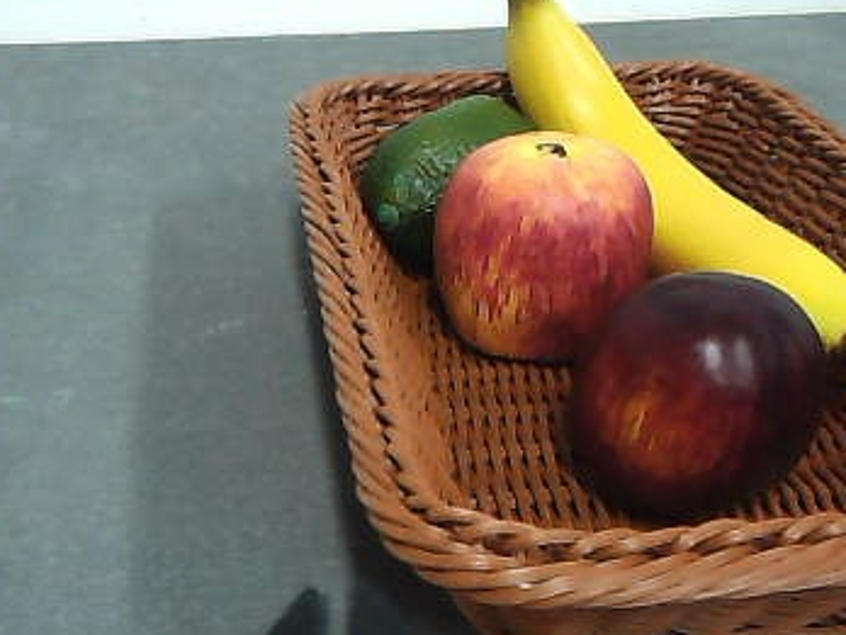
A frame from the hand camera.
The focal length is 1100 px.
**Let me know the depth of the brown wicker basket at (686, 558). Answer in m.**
Around 0.215 meters.

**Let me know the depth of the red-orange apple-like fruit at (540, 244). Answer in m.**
Around 0.329 meters.

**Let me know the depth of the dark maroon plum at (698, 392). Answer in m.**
Around 0.272 meters.

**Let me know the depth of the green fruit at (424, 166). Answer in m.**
Around 0.392 meters.

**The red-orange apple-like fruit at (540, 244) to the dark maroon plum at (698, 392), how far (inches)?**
roughly 3.0 inches

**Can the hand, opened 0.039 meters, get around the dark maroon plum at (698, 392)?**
Nope.

